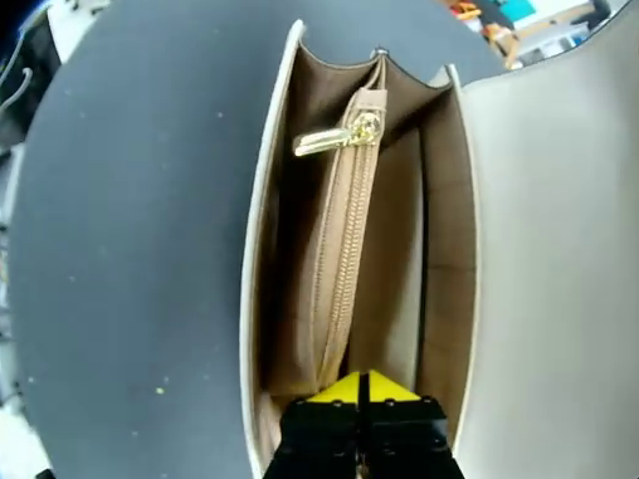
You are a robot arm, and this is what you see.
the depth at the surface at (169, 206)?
15.4 cm.

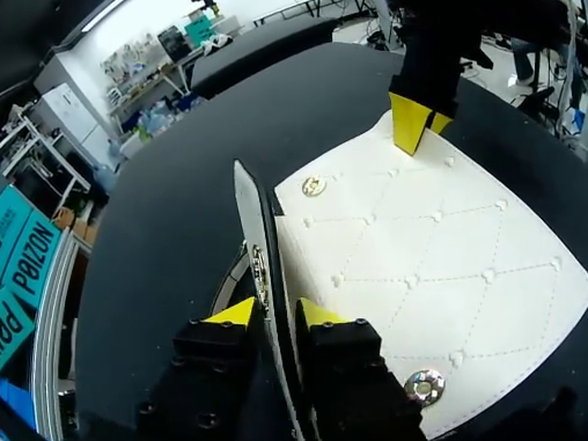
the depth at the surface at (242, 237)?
22.9 cm.

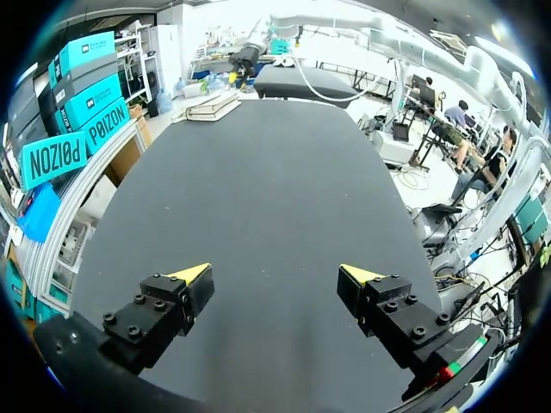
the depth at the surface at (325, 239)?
27.9 cm.

